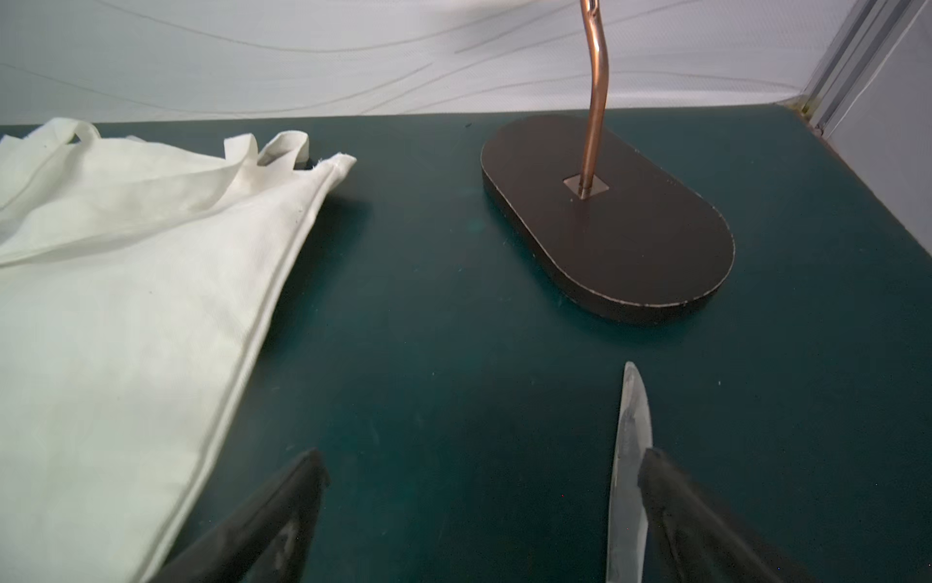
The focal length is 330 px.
does the thin silvery strip fall within 18 cm of gripper tips

Yes.

How far do the fingertips need to slide left or right to match up with the pouch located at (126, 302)? Round it.

Left: 21 cm.

How much does the wrist need to advance for the fingertips to be even with the pouch? Round it.

11 cm.

